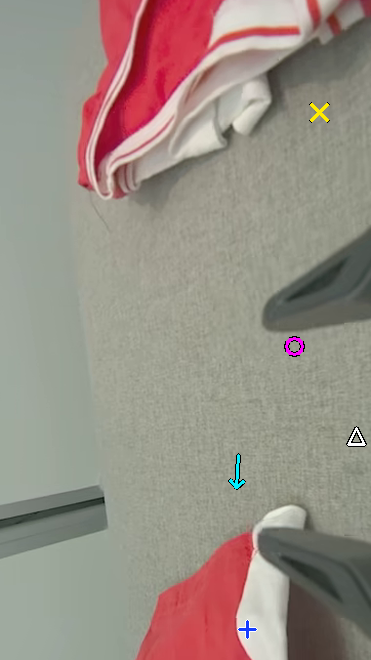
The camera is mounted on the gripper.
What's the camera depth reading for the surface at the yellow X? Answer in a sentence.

From the lens, the surface at the yellow X is about 20.0 centimeters away.

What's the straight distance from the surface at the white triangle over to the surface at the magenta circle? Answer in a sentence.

The surface at the magenta circle lies at a distance from the surface at the white triangle of about 4.6 centimeters.

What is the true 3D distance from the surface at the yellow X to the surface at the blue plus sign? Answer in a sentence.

The surface at the blue plus sign lies at a distance from the surface at the yellow X of about 19.6 centimeters.

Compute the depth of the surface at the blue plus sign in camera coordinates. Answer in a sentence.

The camera is separated from the surface at the blue plus sign by 17.1 centimeters.

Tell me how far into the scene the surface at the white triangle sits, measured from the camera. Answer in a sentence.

The scene depth at the surface at the white triangle is 17.8 centimeters.

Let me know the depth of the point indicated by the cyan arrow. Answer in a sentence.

The point indicated by the cyan arrow sits 23.7 centimeters from the camera.

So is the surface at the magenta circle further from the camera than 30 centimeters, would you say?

No

